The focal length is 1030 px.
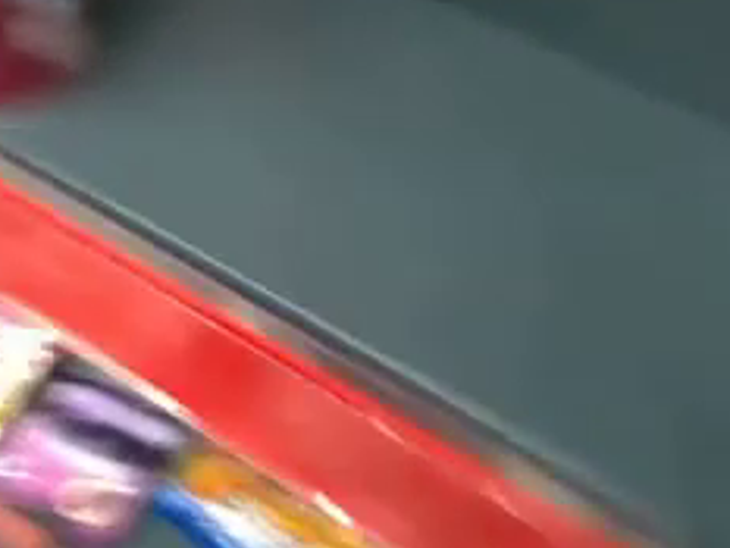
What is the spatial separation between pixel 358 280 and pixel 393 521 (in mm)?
66

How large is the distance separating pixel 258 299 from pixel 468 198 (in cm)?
7.0

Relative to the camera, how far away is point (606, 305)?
0.285 m

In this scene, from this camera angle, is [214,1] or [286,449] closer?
[286,449]

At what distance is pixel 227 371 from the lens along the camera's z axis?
0.278m

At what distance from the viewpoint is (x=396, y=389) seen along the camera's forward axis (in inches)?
10.39

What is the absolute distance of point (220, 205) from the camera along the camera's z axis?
0.979 feet

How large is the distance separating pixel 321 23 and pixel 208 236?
9.6 cm

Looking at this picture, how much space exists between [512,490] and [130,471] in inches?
18.77

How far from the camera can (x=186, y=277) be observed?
28.2cm

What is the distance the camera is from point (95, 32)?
1.121 ft

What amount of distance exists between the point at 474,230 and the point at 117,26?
139 millimetres

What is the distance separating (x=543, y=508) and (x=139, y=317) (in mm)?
121

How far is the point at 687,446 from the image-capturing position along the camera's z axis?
0.851 feet

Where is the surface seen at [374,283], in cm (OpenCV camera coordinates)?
(0.2, 0.3, 28.5)

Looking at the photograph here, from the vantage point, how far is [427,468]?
10.10 inches

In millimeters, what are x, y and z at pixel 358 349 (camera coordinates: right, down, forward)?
(-2, 20, 271)

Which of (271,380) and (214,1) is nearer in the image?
(271,380)

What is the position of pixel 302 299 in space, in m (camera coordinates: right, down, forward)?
(-0.017, 0.007, 0.280)

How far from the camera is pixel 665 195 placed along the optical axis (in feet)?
1.019
